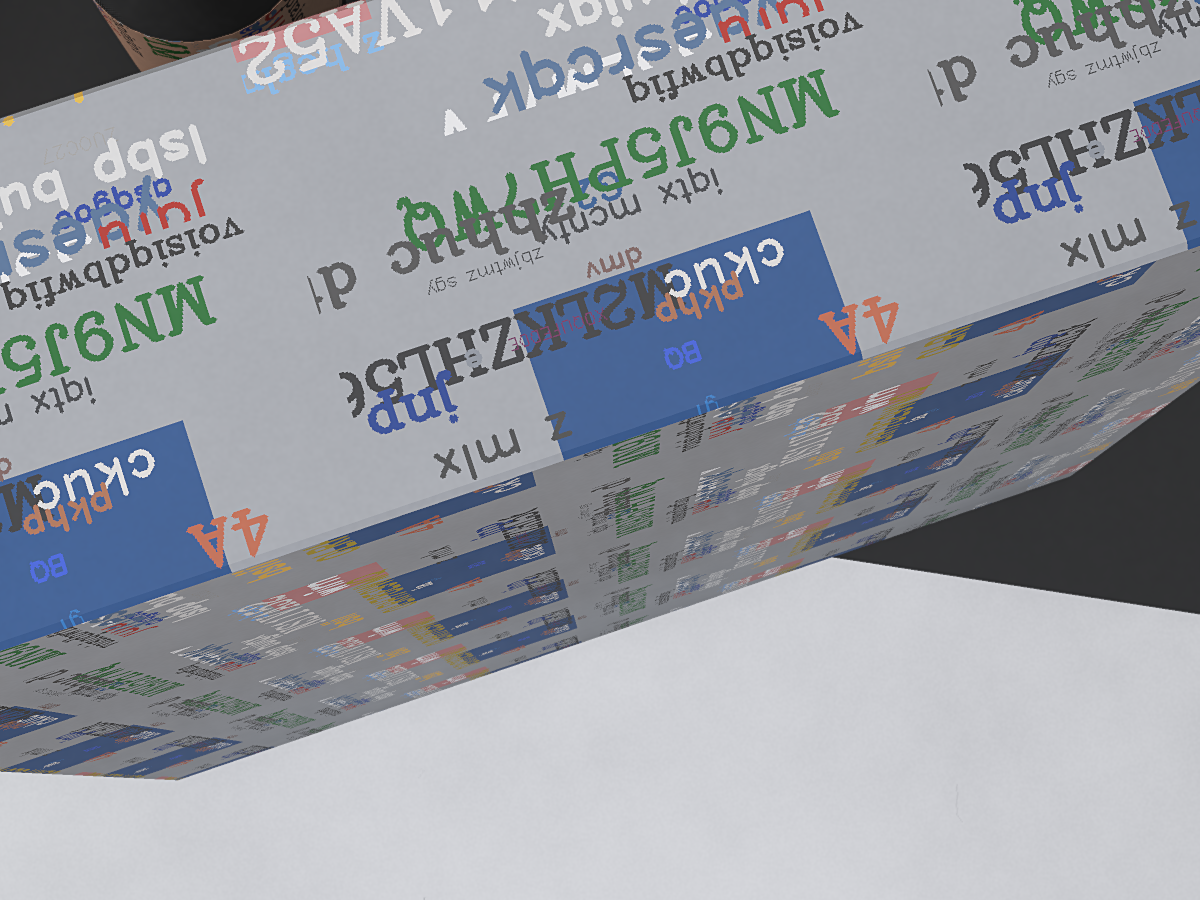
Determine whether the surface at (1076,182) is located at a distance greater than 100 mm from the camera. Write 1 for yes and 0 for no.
1
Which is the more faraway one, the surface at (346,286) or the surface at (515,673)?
surface at (515,673)
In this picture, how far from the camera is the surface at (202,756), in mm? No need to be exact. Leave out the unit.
468
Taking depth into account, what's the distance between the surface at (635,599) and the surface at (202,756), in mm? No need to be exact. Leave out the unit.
95
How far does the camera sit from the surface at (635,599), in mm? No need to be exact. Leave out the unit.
449
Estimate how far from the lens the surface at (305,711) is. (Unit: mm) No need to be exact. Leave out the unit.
446
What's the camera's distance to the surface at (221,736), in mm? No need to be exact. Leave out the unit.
438
